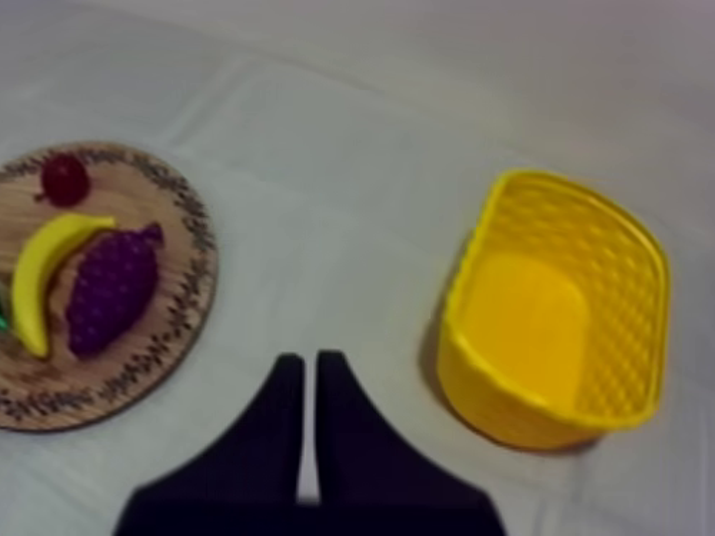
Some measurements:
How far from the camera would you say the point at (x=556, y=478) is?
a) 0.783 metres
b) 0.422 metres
b)
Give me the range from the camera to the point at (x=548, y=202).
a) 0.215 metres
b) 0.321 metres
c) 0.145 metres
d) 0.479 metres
d)
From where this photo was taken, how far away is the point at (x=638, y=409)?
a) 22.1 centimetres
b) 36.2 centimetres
b)
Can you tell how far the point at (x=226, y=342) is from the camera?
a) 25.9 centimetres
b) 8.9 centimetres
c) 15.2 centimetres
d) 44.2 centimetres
d)
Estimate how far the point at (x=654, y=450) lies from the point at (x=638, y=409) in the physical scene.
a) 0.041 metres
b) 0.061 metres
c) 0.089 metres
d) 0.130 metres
d)
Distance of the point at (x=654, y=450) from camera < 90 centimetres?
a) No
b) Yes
b)
